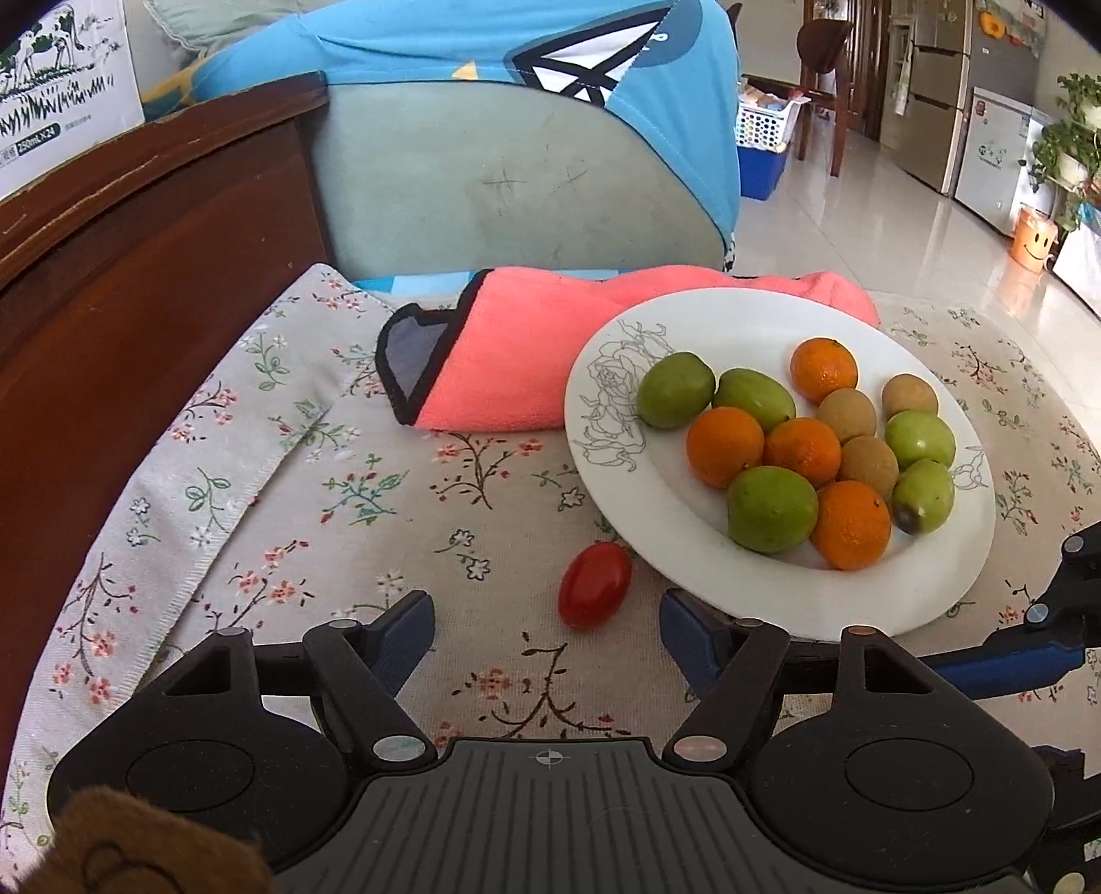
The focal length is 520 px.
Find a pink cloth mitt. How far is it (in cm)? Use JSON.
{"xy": [524, 358], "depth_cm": 23.6}
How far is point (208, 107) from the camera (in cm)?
16.7
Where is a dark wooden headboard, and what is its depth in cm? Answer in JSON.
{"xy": [138, 262], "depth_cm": 16.7}
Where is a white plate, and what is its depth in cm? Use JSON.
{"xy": [606, 441], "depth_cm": 19.7}
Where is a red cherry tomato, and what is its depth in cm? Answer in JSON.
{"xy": [596, 585], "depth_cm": 15.6}
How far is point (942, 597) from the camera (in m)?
0.143
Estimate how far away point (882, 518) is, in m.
0.152
